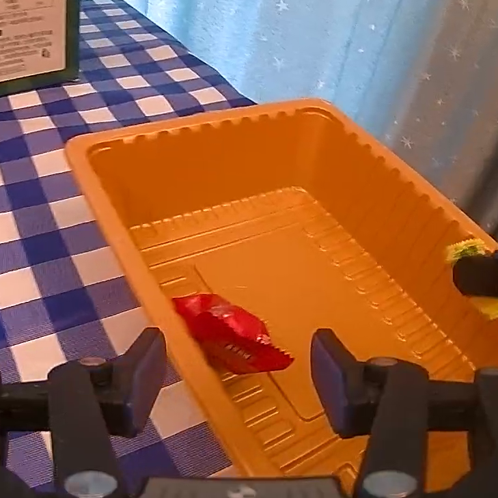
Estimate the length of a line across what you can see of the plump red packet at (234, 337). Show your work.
True size ≈ 4.9 cm
Edge pixels: (198, 293), (262, 371)
Size in the image = √((262 − 198)² + (371 − 293)²) = 101 px
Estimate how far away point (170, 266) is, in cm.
32.5
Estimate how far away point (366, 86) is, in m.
1.014
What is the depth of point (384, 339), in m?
0.307
